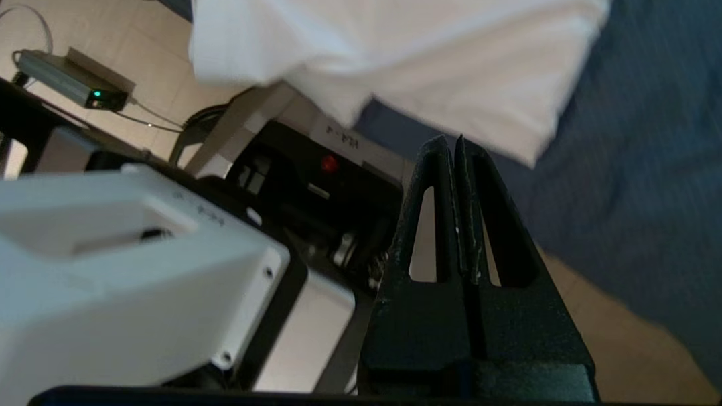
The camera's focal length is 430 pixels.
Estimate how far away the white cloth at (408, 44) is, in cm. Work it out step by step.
Real span: about 32.7 cm
Opposite edges: (190, 44), (590, 44)
Span in pixels = 590 - 190 = 400 px
Depth = focal length * real span / span in pixels = 430 * 32.7 / 400 = 35.2 cm
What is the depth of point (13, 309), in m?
0.22
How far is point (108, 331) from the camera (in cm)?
27.1
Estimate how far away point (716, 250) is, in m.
0.32
